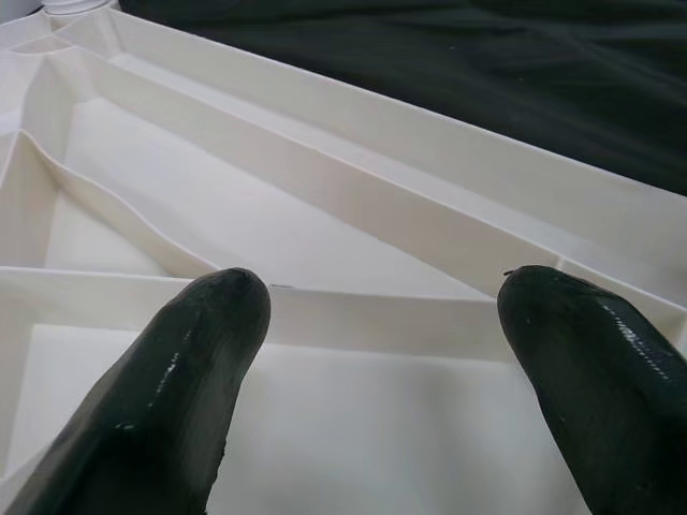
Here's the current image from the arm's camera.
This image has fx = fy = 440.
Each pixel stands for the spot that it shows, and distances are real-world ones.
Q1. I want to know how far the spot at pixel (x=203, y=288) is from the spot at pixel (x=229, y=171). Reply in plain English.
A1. Between the spot at pixel (x=203, y=288) and the spot at pixel (x=229, y=171), the distance is 15.4 centimeters.

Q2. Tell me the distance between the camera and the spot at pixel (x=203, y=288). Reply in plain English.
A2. From the viewpoint of this photo, the spot at pixel (x=203, y=288) is 8.1 centimeters away.

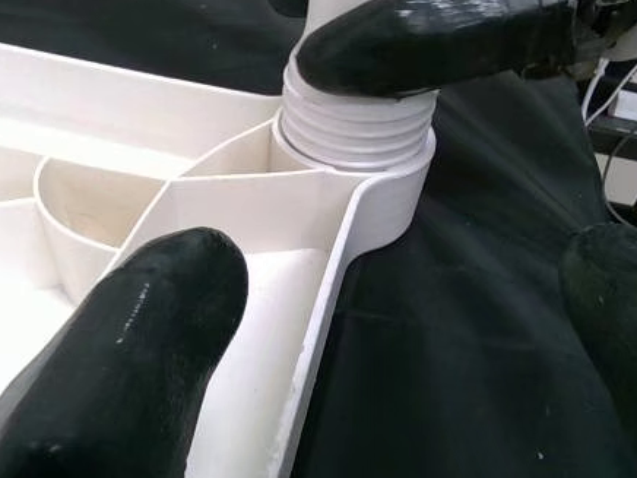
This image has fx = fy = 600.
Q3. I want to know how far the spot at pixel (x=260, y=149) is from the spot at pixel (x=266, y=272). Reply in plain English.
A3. Between the spot at pixel (x=260, y=149) and the spot at pixel (x=266, y=272), the distance is 4.5 centimeters.

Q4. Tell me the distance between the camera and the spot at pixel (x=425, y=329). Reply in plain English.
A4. From the viewpoint of this photo, the spot at pixel (x=425, y=329) is 20.1 centimeters away.

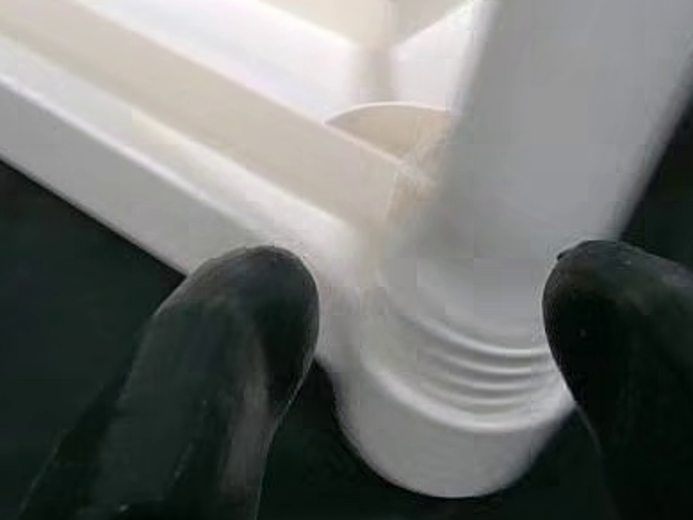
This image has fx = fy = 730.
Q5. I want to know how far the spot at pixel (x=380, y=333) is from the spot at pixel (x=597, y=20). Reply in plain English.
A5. Between the spot at pixel (x=380, y=333) and the spot at pixel (x=597, y=20), the distance is 7.4 centimeters.

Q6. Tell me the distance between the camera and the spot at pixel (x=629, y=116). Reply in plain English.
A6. From the viewpoint of this photo, the spot at pixel (x=629, y=116) is 11.5 centimeters away.

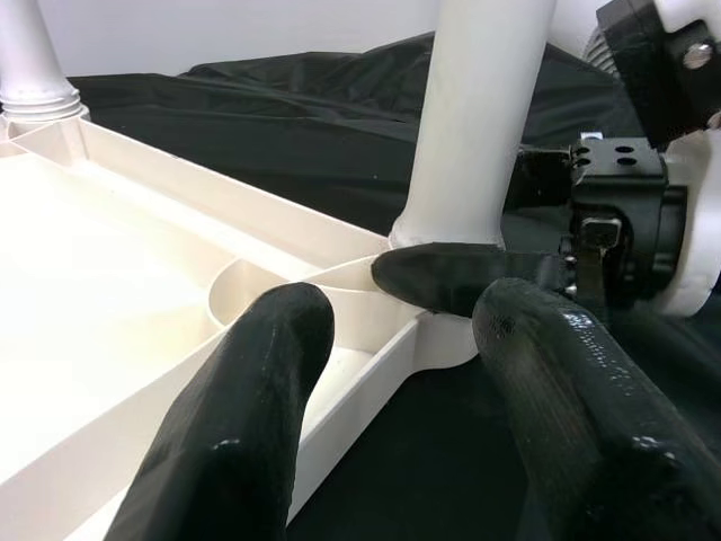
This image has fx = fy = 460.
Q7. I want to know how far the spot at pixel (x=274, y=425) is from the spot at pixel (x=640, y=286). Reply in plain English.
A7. Between the spot at pixel (x=274, y=425) and the spot at pixel (x=640, y=286), the distance is 13.8 centimeters.

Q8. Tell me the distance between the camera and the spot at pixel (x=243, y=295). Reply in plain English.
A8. From the viewpoint of this photo, the spot at pixel (x=243, y=295) is 22.0 centimeters away.

